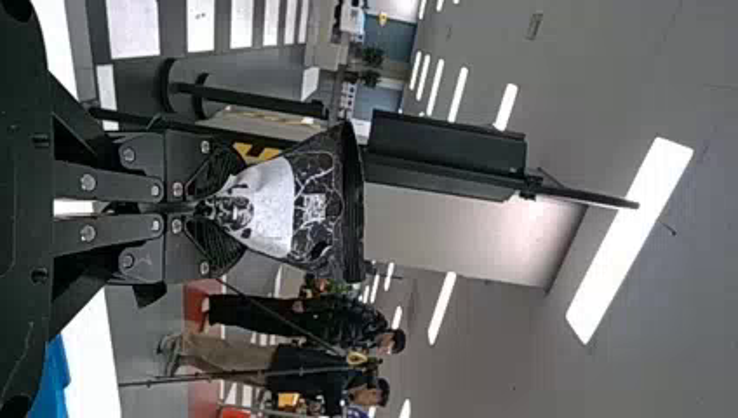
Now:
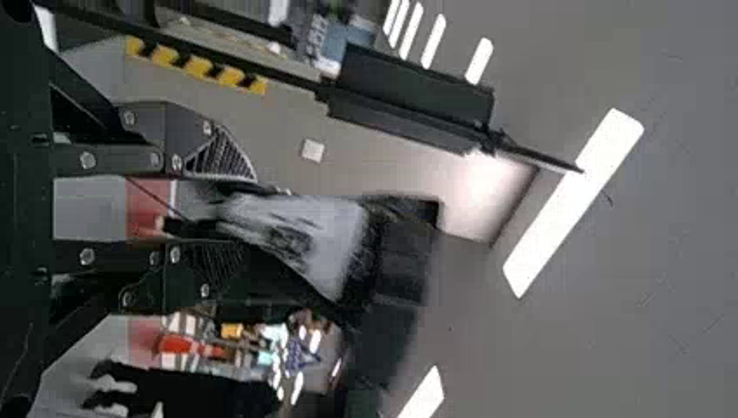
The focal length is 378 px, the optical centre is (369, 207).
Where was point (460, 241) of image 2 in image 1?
[513, 288]
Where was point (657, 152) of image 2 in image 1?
[715, 176]
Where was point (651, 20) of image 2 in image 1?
[679, 45]
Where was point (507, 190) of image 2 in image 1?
[555, 235]
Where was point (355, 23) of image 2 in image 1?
[382, 84]
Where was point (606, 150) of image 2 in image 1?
[657, 180]
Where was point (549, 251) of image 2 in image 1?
[612, 293]
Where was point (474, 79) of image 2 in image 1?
[502, 126]
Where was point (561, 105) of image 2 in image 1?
[598, 139]
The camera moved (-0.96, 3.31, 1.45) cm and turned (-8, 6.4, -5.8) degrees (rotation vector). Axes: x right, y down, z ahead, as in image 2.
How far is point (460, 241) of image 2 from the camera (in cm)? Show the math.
In image 1: (513, 288)
Lens distortion: small
With the camera's turn undone = (513, 288) rotated by (8, -6.4, 5.8) degrees = (458, 244)
Shift in y = 244 - 241 = 3 px, too small to triangulate
Depth by eye ~ 353.1 cm
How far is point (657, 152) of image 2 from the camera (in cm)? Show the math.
In image 1: (715, 176)
Lens distortion: small
With the camera's turn undone = (715, 176) rotated by (8, -6.4, 5.8) degrees = (652, 158)
Shift in y = 158 - 152 = 6 px, too small to triangulate
Depth by eye ~ 178.6 cm
